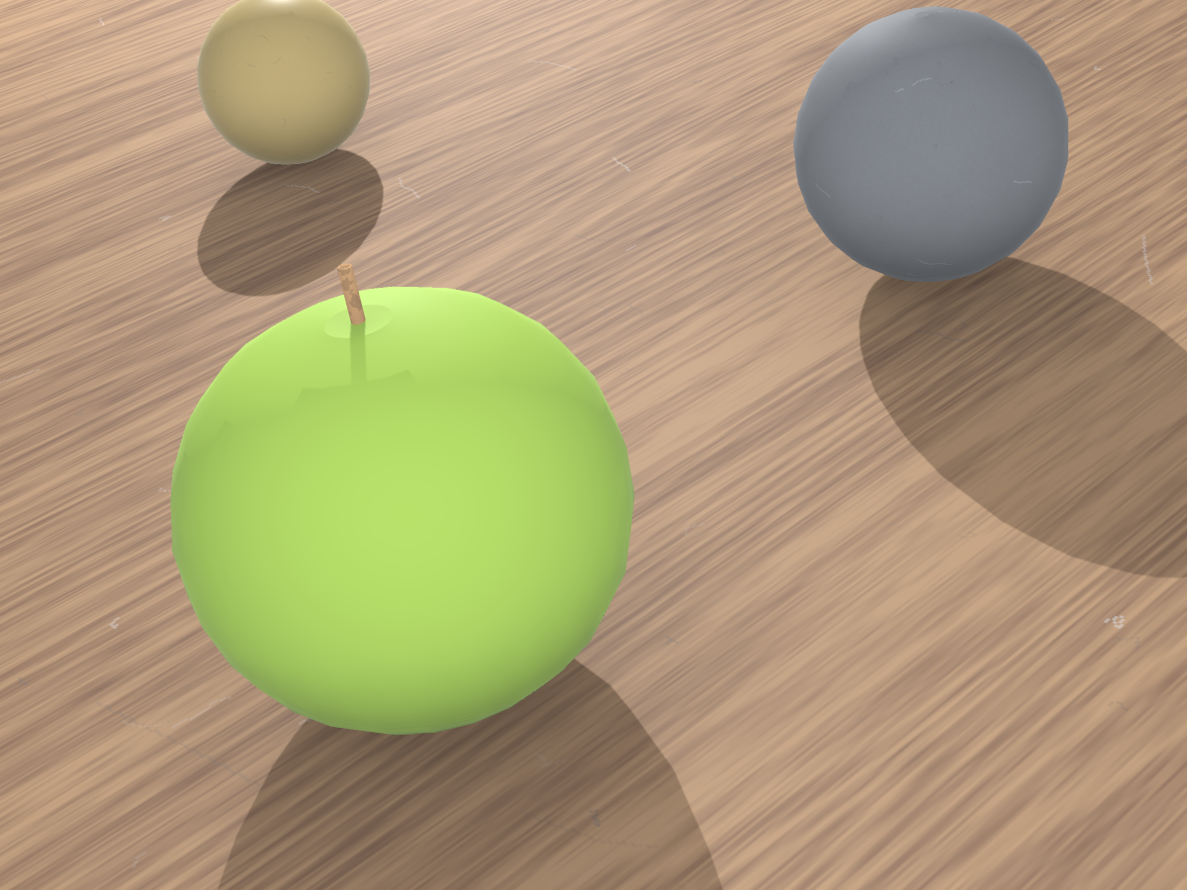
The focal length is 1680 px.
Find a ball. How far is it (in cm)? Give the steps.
Position in the image: (283, 79)
Edges: (198, 82), (369, 82)
Apparent size = 369 - 198 = 171 px
Physical size ≈ 5.5 cm
Depth = focal length * physical size / apparent size = 1680 * 5.5 / 171 = 54.0 cm
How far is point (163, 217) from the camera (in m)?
0.549
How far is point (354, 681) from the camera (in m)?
0.273
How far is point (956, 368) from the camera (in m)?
0.389
